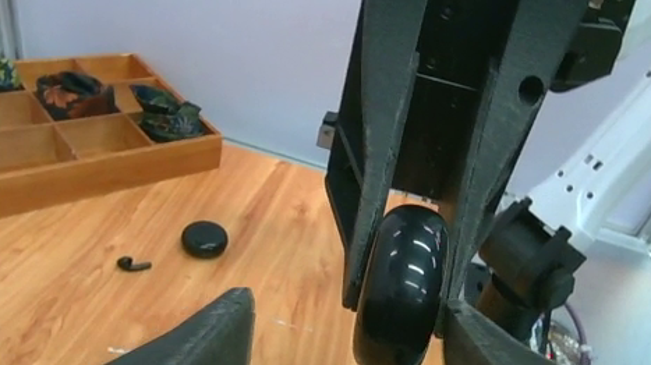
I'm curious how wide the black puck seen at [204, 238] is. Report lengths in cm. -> I'd put it at 4.7cm.
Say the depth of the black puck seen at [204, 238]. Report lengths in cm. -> Looks like 57.5cm.
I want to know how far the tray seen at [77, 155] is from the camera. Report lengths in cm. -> The depth is 59.8cm.
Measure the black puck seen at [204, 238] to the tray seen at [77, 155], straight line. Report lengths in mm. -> Close to 175mm.
